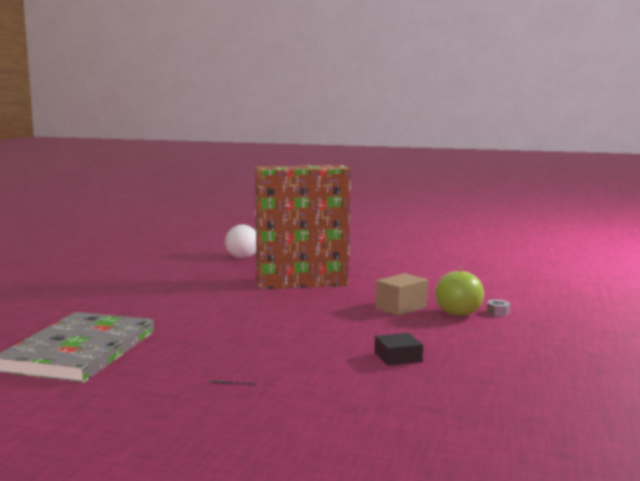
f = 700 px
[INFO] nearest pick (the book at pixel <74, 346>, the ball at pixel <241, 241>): book
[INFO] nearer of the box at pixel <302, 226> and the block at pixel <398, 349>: block
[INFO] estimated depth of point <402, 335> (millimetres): 957
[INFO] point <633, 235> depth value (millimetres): 1745
